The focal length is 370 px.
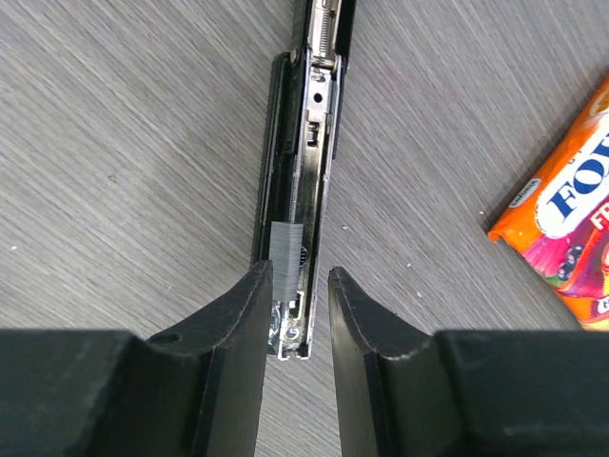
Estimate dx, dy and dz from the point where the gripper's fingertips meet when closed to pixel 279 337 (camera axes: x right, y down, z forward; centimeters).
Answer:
(-1.0, 3.3, 2.3)

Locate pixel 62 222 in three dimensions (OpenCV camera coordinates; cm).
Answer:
(-10.9, -0.3, 16.5)

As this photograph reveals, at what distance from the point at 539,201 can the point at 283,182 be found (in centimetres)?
15.3

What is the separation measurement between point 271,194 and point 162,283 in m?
0.070

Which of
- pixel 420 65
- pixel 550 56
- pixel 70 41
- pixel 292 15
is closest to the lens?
pixel 70 41

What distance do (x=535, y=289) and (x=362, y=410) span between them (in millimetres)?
245

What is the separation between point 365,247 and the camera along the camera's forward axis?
0.212 metres

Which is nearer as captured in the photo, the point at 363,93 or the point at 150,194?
the point at 150,194

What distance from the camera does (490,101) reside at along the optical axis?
0.217 m

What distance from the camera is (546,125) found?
0.232m

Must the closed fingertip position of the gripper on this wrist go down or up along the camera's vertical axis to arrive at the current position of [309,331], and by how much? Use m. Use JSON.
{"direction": "down", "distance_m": 0.031}

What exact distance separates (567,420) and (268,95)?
173 mm

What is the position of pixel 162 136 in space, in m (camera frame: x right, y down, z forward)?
(-0.066, -0.042, 0.170)

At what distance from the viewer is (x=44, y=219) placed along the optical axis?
16.2cm

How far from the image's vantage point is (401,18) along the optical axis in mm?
191

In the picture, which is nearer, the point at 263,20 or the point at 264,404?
the point at 263,20

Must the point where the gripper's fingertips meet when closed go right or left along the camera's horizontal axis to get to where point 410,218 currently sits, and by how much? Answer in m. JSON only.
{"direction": "right", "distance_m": 0.064}

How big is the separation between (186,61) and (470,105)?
0.512ft

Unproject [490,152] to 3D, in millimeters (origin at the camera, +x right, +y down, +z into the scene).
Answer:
(112, -46, 224)

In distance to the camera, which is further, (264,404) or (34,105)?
(264,404)

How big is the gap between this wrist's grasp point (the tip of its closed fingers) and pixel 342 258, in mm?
64

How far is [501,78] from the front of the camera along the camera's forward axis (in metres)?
0.216

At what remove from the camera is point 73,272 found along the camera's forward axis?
17.0 cm

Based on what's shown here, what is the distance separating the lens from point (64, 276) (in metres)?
0.169

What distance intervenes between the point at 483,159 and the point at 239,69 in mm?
151

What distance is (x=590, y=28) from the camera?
0.744 feet

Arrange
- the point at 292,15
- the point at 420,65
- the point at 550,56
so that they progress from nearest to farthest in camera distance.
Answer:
the point at 292,15, the point at 420,65, the point at 550,56
